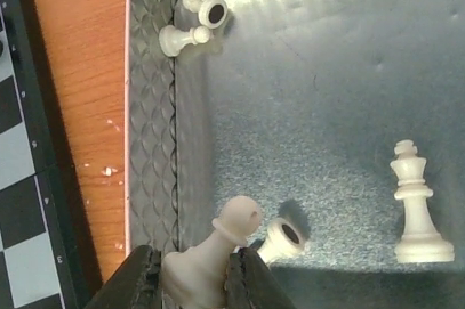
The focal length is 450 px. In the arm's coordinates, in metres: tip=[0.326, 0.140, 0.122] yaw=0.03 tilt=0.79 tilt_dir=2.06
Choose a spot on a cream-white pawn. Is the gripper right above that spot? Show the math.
Cream-white pawn: at (194, 273)
Where the gripper would land: (199, 266)
Offset right in the image ≈ 0.003 m
Offset up in the image ≈ -0.001 m
Image right, in the arm's axes = (cos(yaw), sin(yaw)) = (cos(0.03), sin(0.03)) = (1.000, 0.030)
Image up, in the arm's axes = (-sin(yaw), cos(yaw)) = (-0.030, 1.000)
Move = offset right * image right + offset up * image up = 0.003 * (1.000, 0.030) + (-0.001) * (-0.030, 1.000) = (0.003, -0.001) m
Target = tip + move = (0.326, 0.140) + (0.003, -0.001) = (0.329, 0.139) m
Length of the move = sqrt(0.003^2 + (-0.001)^2) = 0.003 m
Lined up (within 0.02 m)? 0.003 < 0.02, so yes
